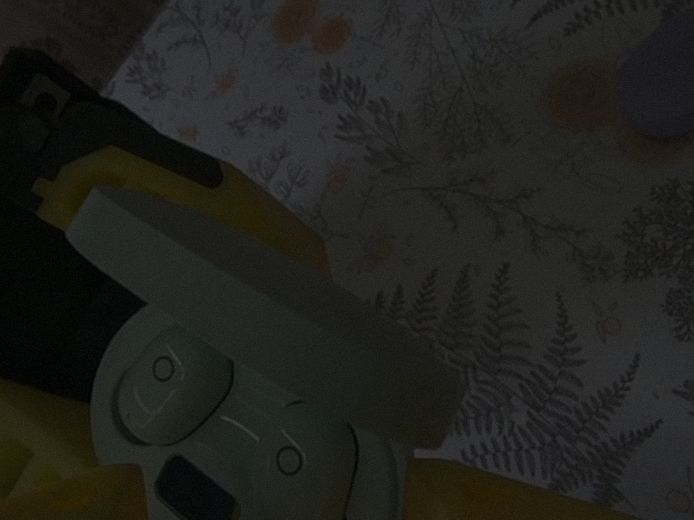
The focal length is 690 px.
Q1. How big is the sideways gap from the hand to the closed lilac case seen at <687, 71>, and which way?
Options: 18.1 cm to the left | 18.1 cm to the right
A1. 18.1 cm to the right

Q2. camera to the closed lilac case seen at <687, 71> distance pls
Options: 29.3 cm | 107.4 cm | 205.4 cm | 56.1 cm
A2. 29.3 cm

